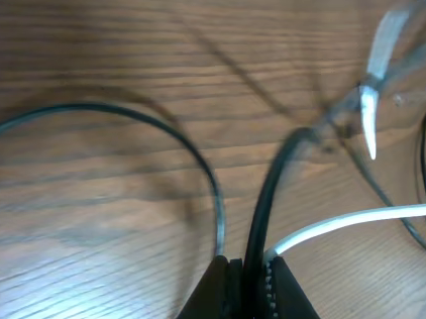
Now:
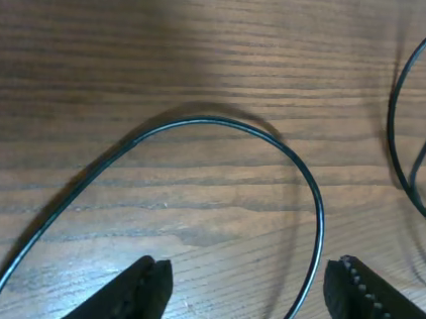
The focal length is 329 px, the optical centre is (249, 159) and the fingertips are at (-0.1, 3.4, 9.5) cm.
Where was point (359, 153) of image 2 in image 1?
[266, 131]
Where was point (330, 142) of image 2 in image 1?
[233, 121]
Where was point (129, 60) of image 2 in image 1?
out of view
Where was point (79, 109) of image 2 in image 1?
out of view
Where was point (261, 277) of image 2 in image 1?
[167, 270]
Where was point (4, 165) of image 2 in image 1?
out of view
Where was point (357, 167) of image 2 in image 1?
[266, 145]
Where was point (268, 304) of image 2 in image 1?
[176, 298]
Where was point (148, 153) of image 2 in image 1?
[8, 150]
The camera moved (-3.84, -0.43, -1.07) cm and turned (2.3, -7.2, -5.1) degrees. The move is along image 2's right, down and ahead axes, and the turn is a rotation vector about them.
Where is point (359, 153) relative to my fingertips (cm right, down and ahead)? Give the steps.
Same point in image 1: (266, 131)
Lens distortion: small
Corrected for the turn = (266, 131) rotated by (-2.3, 7.2, 5.1) degrees = (310, 147)
Disparity in x = 310 - 359 = -49 px
Pixels from centre = 310 - 249 = 61 px
Depth = (focal length × move right - pixels from centre × move ahead) / disparity = (329 × (-3.84) - 61 × (-1.07)) / (-49) = (-1263.36 - (-65.27)) / (-49) = -1198.09 / (-49) = 24.5 cm
Right of the camera = (x - centre x) × depth / focal length = (359 - 249) × 24.5 / 329 = 8.2 cm
Down from the camera = (y - centre y) × depth / focal length = (153 - 159) × 24.5 / 329 = -0.4 cm
From the fingertips = (right, down, depth) - fingertips = (8.2, -0.4, 24.5) - (-0.1, 3.4, 9.5) = (8.3, -3.8, 15.0) cm
Between the fingers? no
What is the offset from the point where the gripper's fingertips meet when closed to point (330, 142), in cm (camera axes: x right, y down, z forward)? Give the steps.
Same point in image 1: (233, 121)
Lens distortion: small
Corrected for the turn = (233, 121) rotated by (-2.3, 7.2, 5.1) degrees = (277, 135)
Disparity in x = 277 - 330 = -53 px
Pixels from centre = 277 - 249 = 28 px
Depth = (focal length × move right - pixels from centre × move ahead) / disparity = (329 × (-3.84) - 28 × (-1.07)) / (-53) = (-1263.36 - (-29.96)) / (-53) = -1233.4 / (-53) = 23.3 cm
Right of the camera = (x - centre x) × depth / focal length = (330 - 249) × 23.3 / 329 = 5.7 cm
Down from the camera = (y - centre y) × depth / focal length = (142 - 159) × 23.3 / 329 = -1.2 cm
From the fingertips = (right, down, depth) - fingertips = (5.7, -1.2, 23.3) - (-0.1, 3.4, 9.5) = (5.8, -4.6, 13.8) cm
Between the fingers? no
